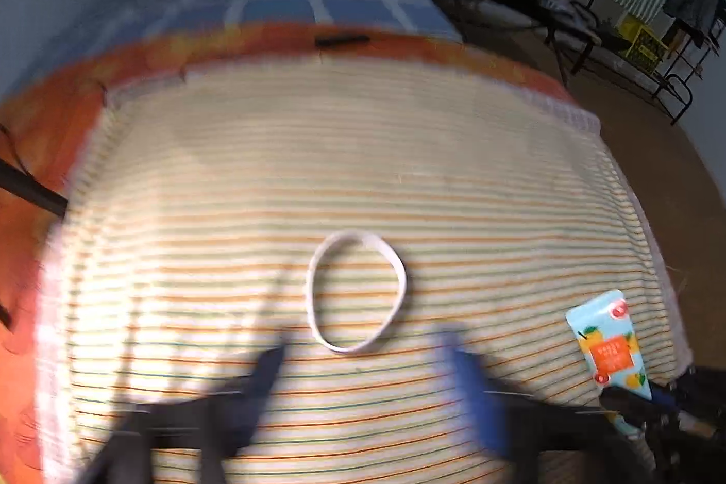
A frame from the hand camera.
1. distance from the white rubber wristband at <371, 242> to the striped cloth at <211, 185>? Roughly is fine. Answer in a sentence.
The white rubber wristband at <371, 242> and the striped cloth at <211, 185> sit about 12 centimetres from each other.
2. Before the grasp: does the white rubber wristband at <371, 242> fit within a 9 centimetres grip aperture? (Y/N)
Y.
3. Range to the white rubber wristband at <371, 242>? Roughly is fine. Answer in a sentence.
The distance between the lens and the white rubber wristband at <371, 242> is 21 centimetres.
